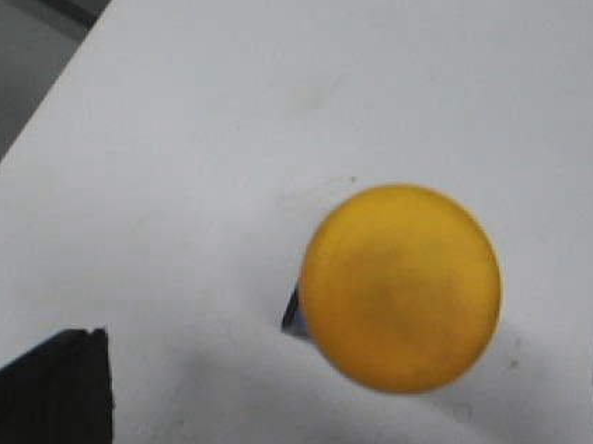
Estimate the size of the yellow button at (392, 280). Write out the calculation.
True size ≈ 3.9 cm
Edge pixels: (328, 216), (474, 362)
Size in the image = √((474 - 328)² + (362 - 216)²) = 206 px
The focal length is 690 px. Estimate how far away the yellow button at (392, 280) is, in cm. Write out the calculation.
Depth = focal length · true size / size in the image = 690 · 3.9 / 206 = 13.1 cm
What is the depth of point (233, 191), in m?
0.205
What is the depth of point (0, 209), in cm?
19.7
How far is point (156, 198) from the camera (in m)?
0.202
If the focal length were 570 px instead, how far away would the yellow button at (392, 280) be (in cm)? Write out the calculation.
Depth = focal length · true size / size in the image = 570 · 3.9 / 206 = 10.8 cm
